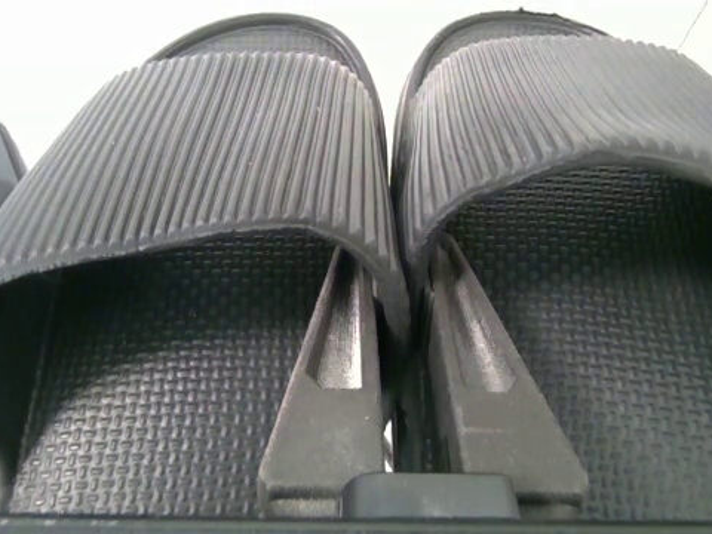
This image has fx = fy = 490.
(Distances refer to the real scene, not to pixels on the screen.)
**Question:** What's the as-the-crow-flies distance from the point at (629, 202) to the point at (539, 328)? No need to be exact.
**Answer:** Roughly 4 cm in a straight line.

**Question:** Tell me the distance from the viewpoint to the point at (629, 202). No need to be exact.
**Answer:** Depth: 12 cm.

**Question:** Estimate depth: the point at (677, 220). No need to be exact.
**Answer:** Roughly 12 cm.

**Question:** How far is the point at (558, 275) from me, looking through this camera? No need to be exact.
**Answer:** Close to 12 cm.

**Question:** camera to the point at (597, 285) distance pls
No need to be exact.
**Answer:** Close to 12 cm.

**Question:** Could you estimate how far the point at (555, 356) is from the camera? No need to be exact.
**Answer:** Its depth is about 10 cm.

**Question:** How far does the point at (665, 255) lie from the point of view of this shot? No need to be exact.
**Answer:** Approximately 12 cm.

